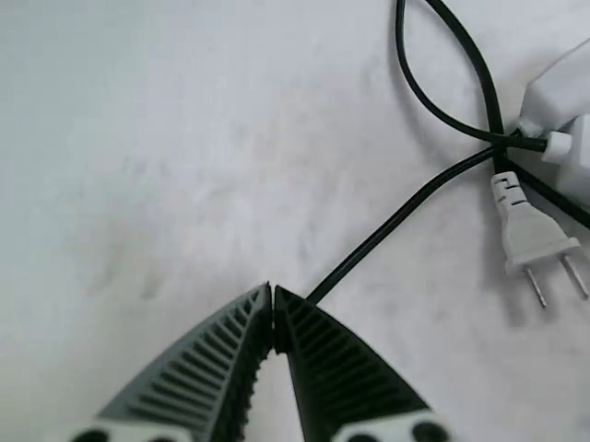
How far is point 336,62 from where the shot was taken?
6.75 inches

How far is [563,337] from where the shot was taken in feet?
0.427

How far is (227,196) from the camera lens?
0.538 feet

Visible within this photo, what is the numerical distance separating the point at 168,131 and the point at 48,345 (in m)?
0.096

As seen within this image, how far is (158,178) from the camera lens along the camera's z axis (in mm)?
172

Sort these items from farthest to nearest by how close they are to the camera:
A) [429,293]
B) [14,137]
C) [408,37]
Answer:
[14,137], [408,37], [429,293]

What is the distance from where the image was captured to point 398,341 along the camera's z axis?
0.453 feet

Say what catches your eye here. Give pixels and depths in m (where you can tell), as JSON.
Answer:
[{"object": "black cord", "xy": [396, 222]}, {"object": "bench", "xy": [139, 138], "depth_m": 0.179}, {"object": "loose two-prong plug", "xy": [530, 243], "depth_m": 0.133}]

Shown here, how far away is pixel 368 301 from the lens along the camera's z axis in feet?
0.470

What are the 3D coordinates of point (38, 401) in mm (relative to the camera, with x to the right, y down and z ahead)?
(-90, 68, 154)

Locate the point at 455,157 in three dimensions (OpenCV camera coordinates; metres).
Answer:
(0.062, -0.021, 0.152)

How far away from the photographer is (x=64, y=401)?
0.152 m

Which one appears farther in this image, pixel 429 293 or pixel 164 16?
pixel 164 16

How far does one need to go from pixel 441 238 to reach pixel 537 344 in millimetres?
43

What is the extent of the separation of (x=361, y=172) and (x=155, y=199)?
0.082 meters

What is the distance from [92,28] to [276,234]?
0.138m

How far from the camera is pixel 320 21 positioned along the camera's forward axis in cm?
17.8

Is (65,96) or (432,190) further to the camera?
(65,96)
